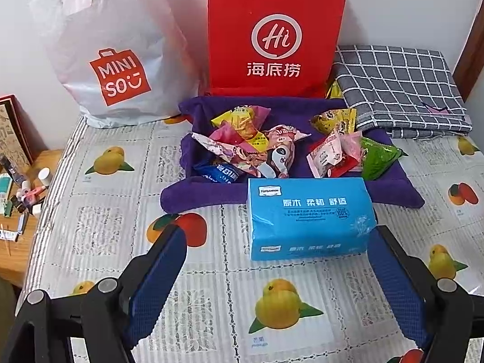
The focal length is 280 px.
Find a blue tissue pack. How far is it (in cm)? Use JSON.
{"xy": [298, 217], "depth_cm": 31.0}
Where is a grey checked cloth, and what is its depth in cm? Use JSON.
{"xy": [403, 90], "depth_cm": 55.7}
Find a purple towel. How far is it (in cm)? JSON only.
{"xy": [195, 191], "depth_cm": 35.2}
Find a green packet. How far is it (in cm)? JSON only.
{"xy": [378, 156], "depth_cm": 39.6}
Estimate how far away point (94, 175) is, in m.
0.378
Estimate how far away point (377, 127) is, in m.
0.484
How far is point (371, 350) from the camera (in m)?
0.251
